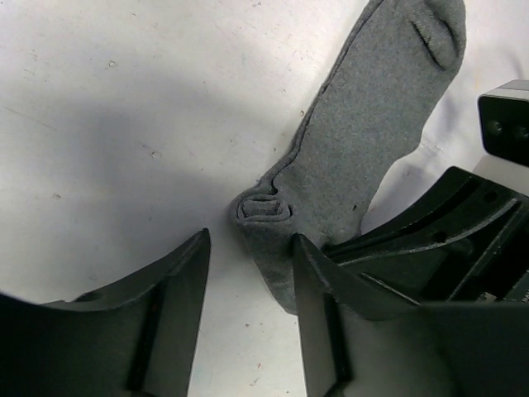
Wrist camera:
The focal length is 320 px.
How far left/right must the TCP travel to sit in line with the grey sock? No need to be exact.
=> Right 3 inches.
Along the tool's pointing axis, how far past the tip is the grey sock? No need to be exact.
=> 4 inches.
